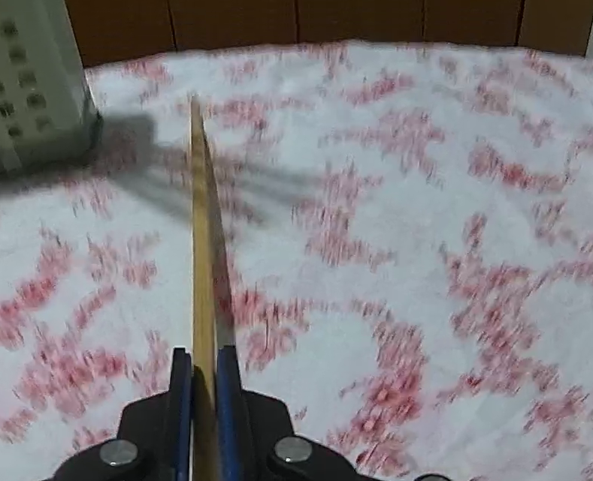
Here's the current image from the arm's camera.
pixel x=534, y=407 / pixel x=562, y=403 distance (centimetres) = 1.4
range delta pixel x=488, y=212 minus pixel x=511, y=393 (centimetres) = 6.7
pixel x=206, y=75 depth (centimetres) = 30.7
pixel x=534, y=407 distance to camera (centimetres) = 14.6
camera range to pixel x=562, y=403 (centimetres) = 14.6
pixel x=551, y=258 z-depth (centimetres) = 19.7
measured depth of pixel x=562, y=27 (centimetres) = 139.4
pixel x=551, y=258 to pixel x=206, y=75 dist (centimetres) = 24.8
